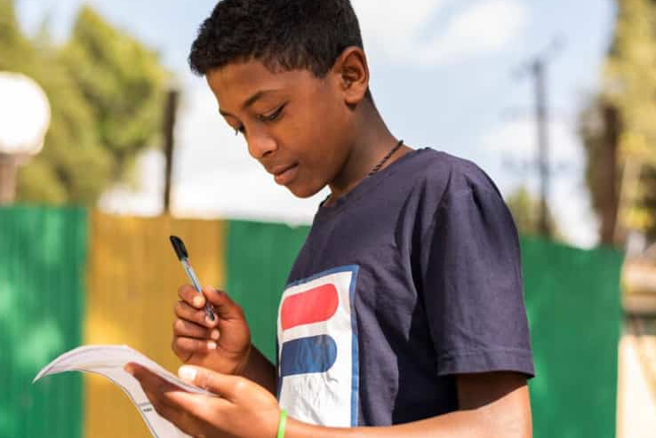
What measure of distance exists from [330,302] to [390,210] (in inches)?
6.5

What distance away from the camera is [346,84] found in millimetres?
1665

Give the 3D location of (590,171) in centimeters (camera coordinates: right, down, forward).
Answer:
(731, -131, 2940)

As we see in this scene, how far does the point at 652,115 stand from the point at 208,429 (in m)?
29.1

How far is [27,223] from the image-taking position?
6.06 meters

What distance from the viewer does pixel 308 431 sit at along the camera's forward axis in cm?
129

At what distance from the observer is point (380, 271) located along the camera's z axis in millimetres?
1492

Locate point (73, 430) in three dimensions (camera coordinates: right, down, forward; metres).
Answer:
(-1.51, 1.25, 6.11)

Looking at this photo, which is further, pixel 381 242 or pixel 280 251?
pixel 280 251

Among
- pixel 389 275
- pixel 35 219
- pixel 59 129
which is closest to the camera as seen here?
pixel 389 275

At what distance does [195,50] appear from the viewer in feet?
5.53

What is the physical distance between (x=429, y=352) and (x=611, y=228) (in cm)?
1078

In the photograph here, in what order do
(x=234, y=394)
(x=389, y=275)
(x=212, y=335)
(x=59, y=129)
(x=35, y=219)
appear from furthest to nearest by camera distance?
(x=59, y=129) > (x=35, y=219) > (x=212, y=335) > (x=389, y=275) > (x=234, y=394)

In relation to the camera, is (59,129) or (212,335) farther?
(59,129)

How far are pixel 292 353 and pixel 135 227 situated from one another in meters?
4.82

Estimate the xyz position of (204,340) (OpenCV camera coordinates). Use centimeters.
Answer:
(-21, 21, 177)

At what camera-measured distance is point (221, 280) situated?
21.7 ft

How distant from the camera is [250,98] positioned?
1597 millimetres

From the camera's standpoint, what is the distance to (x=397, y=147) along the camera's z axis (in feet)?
5.61

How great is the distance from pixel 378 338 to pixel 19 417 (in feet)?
16.1

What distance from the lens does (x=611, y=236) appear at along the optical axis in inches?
471

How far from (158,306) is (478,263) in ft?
16.7
